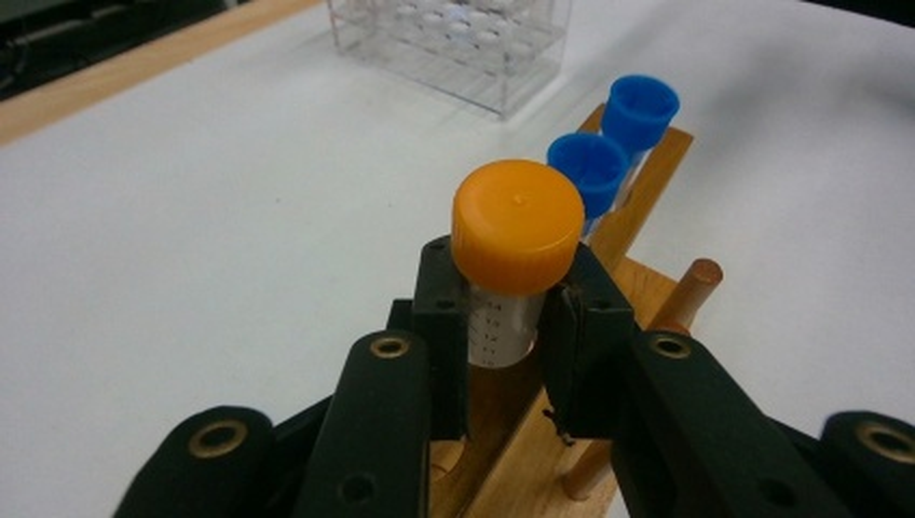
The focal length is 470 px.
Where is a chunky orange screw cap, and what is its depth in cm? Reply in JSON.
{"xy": [519, 210], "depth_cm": 6.9}
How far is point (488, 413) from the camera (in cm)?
9.0
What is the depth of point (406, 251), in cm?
23.9
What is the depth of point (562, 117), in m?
0.313
